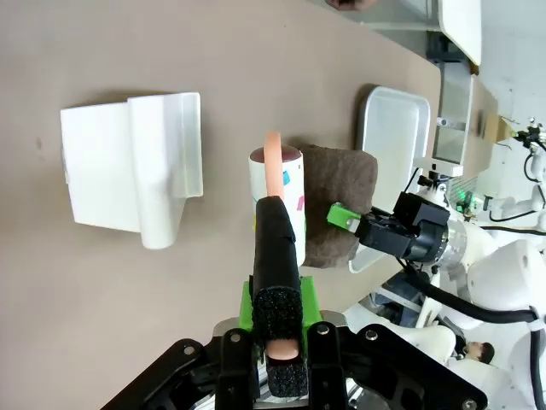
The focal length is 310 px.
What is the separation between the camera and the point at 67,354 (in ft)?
0.869

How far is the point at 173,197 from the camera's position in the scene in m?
0.234

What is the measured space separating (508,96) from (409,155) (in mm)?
3395

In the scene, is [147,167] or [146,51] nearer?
[147,167]

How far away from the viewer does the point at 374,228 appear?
1.112ft

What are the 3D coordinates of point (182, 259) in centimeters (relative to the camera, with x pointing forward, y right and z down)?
(34.4, -11.3, 4.5)

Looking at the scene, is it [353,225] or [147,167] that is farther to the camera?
[353,225]

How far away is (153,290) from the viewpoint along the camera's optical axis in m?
0.328

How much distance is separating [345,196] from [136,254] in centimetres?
24.7

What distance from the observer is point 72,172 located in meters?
0.223

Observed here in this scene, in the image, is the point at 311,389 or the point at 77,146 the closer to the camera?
the point at 311,389

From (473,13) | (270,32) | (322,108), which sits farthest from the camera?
(473,13)

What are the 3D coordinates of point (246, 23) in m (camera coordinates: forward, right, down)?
(0.298, -0.037, -0.223)

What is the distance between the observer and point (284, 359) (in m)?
0.116

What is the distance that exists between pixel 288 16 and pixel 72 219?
1.119 feet

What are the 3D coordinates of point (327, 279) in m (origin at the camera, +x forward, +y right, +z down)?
(0.590, 0.094, 0.115)

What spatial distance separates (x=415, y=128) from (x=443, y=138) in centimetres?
274.5

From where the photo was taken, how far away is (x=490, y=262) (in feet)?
1.161

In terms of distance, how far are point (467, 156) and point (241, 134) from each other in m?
1.787

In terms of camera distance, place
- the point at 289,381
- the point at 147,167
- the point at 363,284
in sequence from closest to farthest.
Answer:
the point at 289,381
the point at 147,167
the point at 363,284

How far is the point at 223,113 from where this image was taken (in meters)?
0.321

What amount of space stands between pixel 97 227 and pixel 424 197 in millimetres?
401

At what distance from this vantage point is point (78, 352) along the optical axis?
27.4 cm
